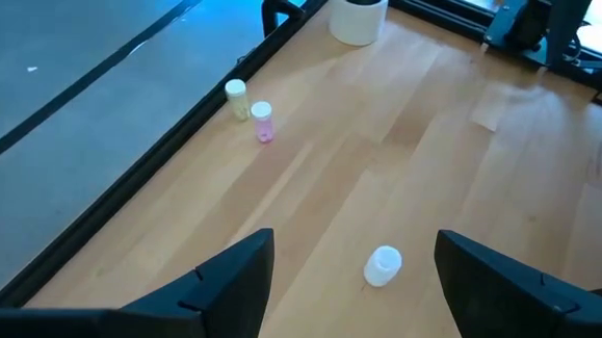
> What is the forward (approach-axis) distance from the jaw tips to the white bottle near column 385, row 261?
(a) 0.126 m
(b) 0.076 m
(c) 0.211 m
(c)
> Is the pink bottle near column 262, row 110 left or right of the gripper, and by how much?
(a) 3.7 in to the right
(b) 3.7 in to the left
(b)
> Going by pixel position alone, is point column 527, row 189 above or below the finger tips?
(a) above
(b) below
(a)
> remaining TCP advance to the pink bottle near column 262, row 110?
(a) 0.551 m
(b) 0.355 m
(b)
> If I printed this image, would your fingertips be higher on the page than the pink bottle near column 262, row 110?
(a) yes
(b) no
(b)
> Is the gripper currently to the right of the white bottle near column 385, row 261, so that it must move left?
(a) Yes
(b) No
(b)
